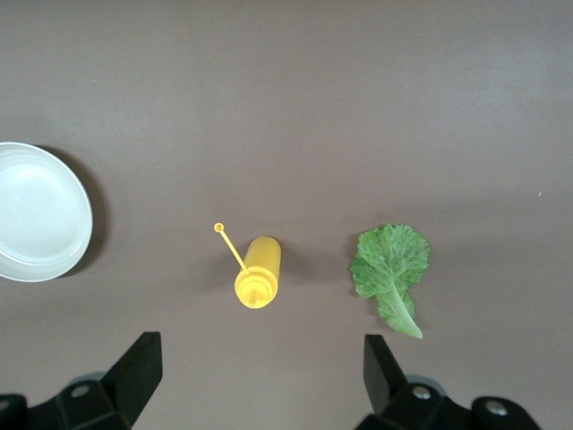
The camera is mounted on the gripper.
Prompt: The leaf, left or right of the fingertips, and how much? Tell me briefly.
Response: I'd say 0.160 m to the right.

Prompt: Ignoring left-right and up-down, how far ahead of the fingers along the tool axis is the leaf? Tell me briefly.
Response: Around 0.328 m to go.

